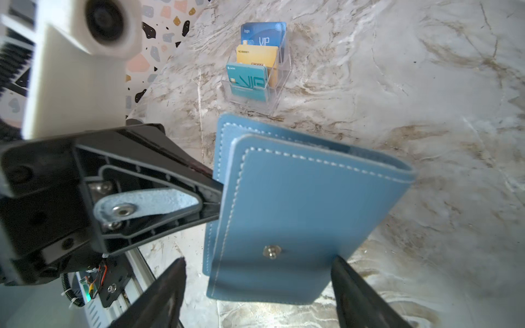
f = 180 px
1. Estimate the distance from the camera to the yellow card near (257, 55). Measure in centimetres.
That's 31.6 centimeters.
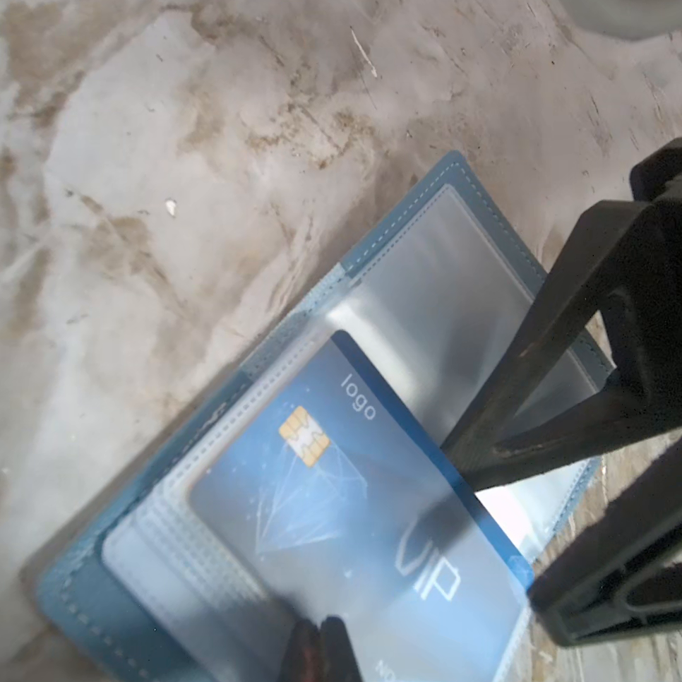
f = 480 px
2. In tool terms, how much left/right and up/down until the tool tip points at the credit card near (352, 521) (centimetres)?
Move the gripper 0.7 centimeters right and 1.4 centimeters up.
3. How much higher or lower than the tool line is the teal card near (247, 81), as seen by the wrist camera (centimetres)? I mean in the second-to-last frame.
You need 6.3 centimeters up.
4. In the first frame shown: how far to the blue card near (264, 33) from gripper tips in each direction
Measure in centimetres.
Approximately 0.6 centimeters right, 13.3 centimeters up and 31.2 centimeters forward.
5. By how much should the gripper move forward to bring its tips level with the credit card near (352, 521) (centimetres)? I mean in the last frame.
The credit card near (352, 521) is 1.7 centimeters ahead.
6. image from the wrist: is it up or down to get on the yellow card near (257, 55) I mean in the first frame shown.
Should be up.
